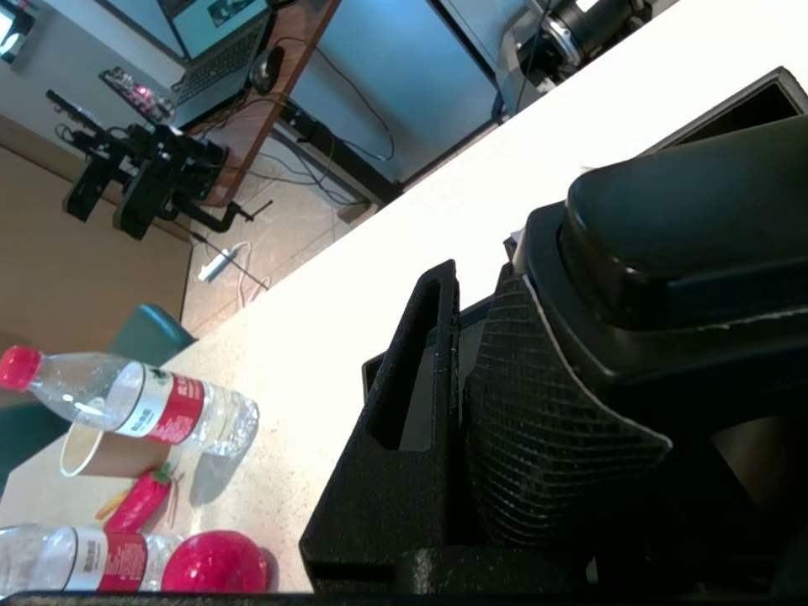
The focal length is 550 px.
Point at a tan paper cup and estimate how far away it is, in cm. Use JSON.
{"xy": [98, 453], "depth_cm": 53.6}
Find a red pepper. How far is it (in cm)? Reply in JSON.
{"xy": [147, 495], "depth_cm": 56.6}
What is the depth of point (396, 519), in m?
0.073
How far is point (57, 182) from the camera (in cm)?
242.9
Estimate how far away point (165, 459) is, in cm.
58.9
